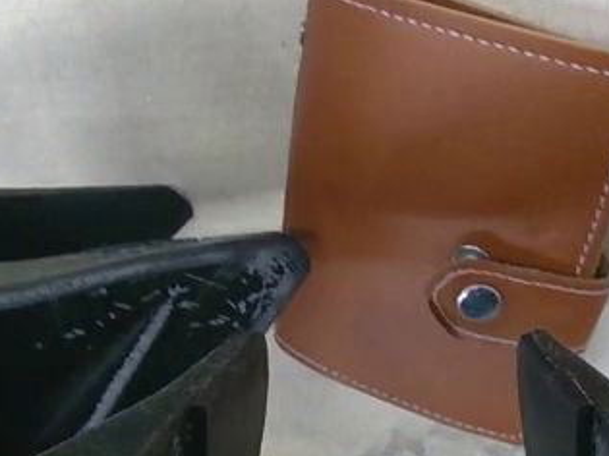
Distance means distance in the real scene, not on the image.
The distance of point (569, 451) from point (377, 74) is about 8.7cm.
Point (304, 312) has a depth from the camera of 20.1cm.
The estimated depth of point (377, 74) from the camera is 15.8cm.
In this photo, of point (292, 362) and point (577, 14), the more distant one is point (292, 362).
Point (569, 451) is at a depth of 10.2cm.
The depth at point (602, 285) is 15.5cm.
